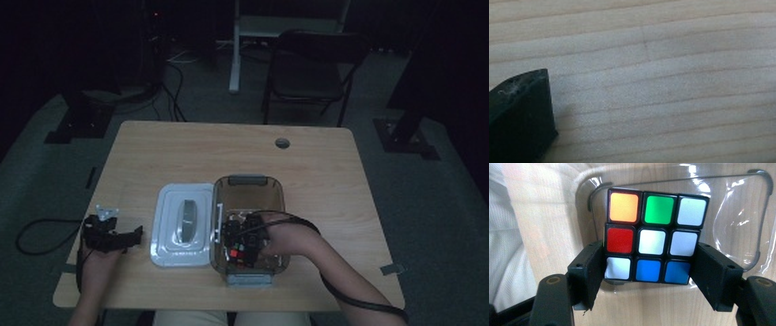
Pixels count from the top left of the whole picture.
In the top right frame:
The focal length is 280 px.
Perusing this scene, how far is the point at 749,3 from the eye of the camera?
4.53 inches

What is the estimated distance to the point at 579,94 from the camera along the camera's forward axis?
0.345 ft

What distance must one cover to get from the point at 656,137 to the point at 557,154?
0.112ft

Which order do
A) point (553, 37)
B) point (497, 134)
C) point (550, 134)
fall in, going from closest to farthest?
point (497, 134), point (550, 134), point (553, 37)

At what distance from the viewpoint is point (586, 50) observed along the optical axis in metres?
0.112

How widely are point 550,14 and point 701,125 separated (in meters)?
0.077

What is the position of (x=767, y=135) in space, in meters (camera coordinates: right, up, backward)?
(0.047, -0.019, -0.093)

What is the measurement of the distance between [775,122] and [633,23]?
0.219 ft

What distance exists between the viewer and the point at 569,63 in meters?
0.111

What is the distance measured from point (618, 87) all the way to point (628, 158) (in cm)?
2.6

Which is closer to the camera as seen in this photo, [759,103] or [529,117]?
[529,117]

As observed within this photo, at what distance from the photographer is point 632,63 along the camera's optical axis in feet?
0.355

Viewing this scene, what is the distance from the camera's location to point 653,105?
101mm

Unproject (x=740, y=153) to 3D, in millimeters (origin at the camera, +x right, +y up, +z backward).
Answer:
(37, -24, -91)

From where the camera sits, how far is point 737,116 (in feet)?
0.316

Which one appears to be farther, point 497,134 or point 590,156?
point 590,156

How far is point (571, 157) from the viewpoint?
0.316 feet

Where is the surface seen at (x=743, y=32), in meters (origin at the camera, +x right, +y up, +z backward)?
(0.046, 0.020, -0.109)

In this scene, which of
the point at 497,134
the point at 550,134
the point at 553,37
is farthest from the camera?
the point at 553,37

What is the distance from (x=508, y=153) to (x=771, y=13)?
109mm

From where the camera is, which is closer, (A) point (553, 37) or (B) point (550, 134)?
(B) point (550, 134)

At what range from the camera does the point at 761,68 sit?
103mm

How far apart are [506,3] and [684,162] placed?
101mm
